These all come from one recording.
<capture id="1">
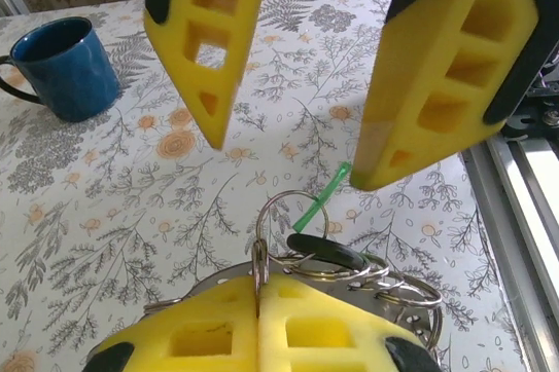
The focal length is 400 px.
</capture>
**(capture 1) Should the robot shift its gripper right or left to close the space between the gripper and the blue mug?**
left

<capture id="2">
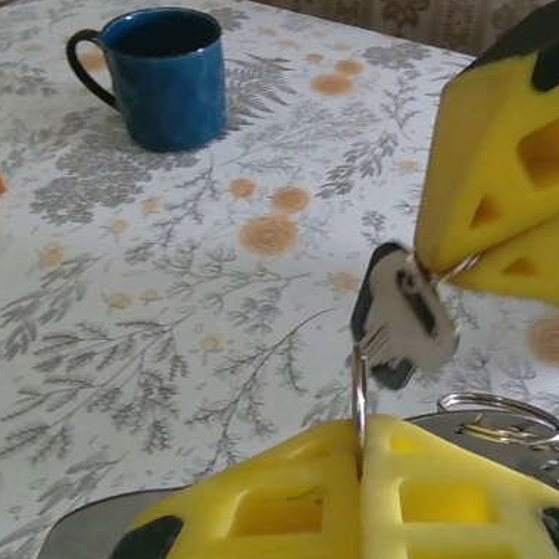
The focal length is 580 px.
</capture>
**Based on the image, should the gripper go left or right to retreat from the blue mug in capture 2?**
right

